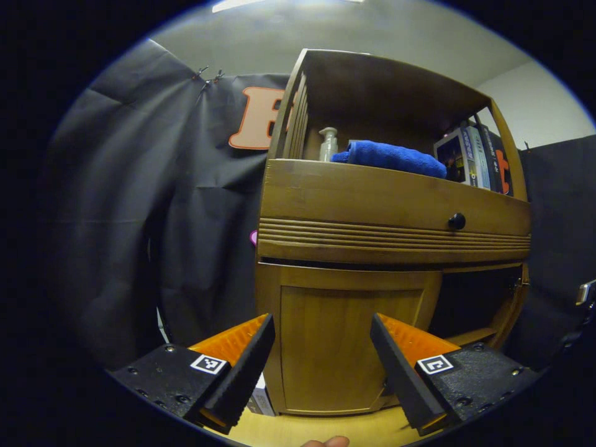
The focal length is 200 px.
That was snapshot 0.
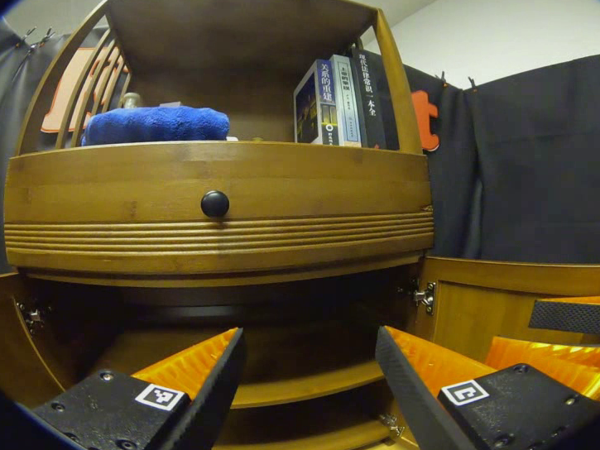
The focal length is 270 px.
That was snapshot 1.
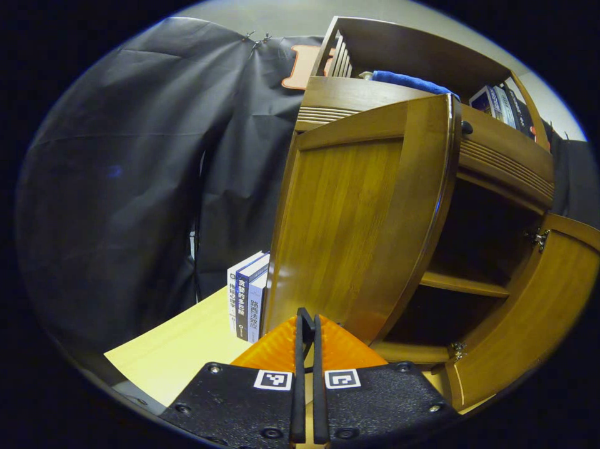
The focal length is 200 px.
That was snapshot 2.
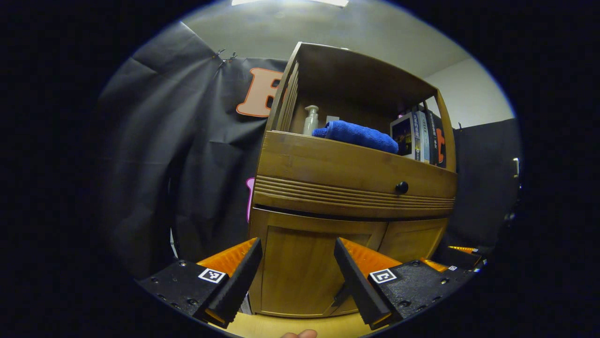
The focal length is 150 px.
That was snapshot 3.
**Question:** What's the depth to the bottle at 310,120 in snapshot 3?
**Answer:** About 47.3 cm

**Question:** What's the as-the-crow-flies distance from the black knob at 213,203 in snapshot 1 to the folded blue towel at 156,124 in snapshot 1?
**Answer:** About 12.5 cm

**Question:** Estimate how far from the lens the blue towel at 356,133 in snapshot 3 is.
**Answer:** About 26.7 cm

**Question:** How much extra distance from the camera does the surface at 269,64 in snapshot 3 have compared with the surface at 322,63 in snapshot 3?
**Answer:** About 22.3 cm

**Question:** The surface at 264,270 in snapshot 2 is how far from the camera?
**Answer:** About 46.1 cm

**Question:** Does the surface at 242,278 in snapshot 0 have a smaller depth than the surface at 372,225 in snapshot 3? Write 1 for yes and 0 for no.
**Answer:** 0

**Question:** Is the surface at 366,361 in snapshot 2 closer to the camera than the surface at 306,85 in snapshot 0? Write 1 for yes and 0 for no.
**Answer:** 1

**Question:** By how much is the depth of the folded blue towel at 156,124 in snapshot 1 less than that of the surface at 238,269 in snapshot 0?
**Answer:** 37.6 cm

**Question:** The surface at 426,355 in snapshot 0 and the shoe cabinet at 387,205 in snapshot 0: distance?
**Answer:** About 19.3 cm

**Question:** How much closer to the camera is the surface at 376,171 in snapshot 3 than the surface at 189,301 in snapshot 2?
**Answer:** 48.6 cm

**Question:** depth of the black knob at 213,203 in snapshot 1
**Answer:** About 21.5 cm

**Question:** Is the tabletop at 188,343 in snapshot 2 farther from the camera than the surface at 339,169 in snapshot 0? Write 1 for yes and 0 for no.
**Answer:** 1

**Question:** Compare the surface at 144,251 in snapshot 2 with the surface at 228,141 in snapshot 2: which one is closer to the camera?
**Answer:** The surface at 144,251 in snapshot 2

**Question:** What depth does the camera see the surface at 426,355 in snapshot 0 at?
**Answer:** About 6.7 cm

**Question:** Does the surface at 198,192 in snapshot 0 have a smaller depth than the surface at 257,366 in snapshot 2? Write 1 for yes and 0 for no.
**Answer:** 0

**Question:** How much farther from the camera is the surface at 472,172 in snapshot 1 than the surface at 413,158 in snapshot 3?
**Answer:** 38.2 cm

